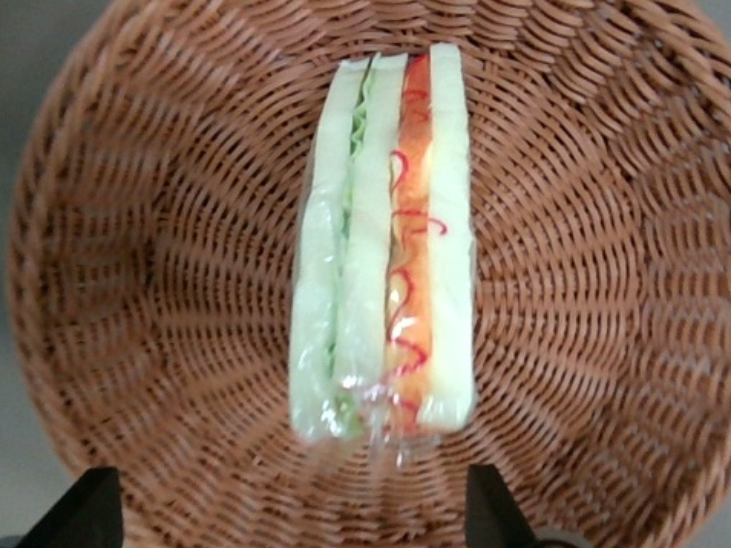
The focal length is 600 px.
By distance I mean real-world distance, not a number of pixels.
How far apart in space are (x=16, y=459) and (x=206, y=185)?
0.592 feet

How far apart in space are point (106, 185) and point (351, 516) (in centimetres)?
18.5

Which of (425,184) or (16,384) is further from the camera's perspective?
(16,384)

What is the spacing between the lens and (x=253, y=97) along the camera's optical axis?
0.811 feet

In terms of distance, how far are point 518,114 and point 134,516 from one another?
230mm

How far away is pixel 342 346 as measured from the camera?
0.15 metres

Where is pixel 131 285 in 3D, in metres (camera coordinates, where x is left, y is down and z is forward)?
(0.103, 0.005, 0.262)

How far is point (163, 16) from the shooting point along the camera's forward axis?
0.21 meters

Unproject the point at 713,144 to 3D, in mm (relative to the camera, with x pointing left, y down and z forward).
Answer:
(-121, -45, 207)

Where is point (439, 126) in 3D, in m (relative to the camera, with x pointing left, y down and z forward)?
(-0.024, -0.049, 0.197)

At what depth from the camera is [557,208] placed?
247mm

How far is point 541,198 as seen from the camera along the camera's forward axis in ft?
0.81

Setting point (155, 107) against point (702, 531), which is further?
point (702, 531)

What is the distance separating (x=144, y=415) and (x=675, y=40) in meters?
0.25

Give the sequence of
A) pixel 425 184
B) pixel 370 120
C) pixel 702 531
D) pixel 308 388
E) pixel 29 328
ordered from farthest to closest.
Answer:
1. pixel 702 531
2. pixel 29 328
3. pixel 370 120
4. pixel 425 184
5. pixel 308 388

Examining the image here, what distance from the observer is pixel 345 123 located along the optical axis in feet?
0.67

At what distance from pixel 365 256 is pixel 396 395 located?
0.133 ft

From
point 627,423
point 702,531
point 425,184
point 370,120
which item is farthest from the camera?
point 702,531

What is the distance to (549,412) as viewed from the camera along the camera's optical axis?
0.873 ft

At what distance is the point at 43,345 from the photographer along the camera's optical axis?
0.23m

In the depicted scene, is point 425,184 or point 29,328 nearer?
point 425,184

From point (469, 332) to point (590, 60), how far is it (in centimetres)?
12.6

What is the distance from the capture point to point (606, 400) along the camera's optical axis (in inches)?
10.39
